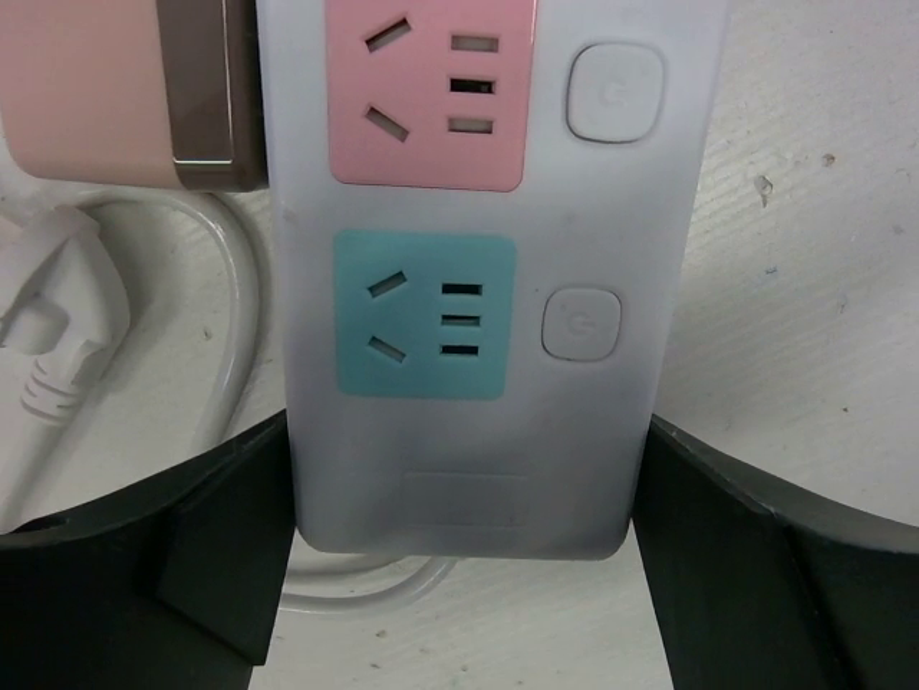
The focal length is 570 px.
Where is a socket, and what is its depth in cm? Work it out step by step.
Location: (422, 301)
Edge pixels: (336, 312), (510, 319)
Size in pixels = sqrt((510 - 336)^2 + (319 - 312)^2) = 174 px
True size ≈ 3.0 cm
Distance from the camera = focal length * true size / size in pixels = 570 * 3.0 / 174 = 9.8 cm
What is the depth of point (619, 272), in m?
0.097
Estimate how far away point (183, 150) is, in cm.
9.5
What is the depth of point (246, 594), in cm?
10.6
